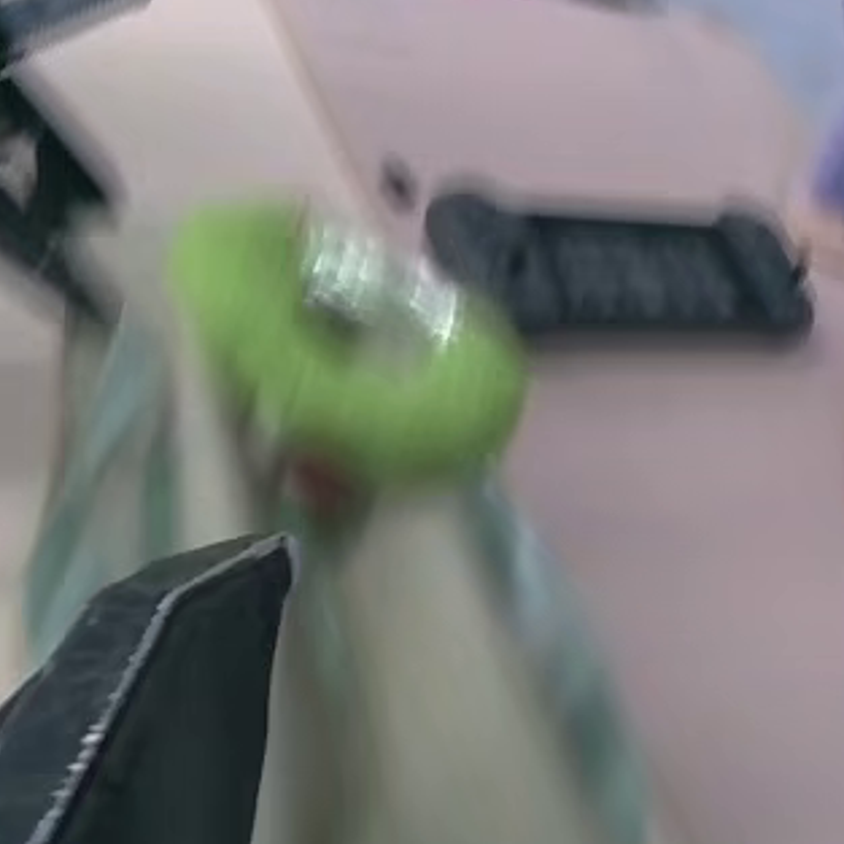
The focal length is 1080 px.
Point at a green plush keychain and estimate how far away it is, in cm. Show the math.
Location: (376, 370)
Edges: (171, 259), (509, 439)
Apparent size = √((509 − 171)² + (439 − 259)²) = 383 px
Actual size ≈ 8.0 cm
Depth = focal length × actual size / apparent size = 1080 × 8.0 / 383 = 22.6 cm
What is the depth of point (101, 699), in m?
0.066
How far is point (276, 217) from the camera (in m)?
0.233
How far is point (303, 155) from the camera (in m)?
0.578
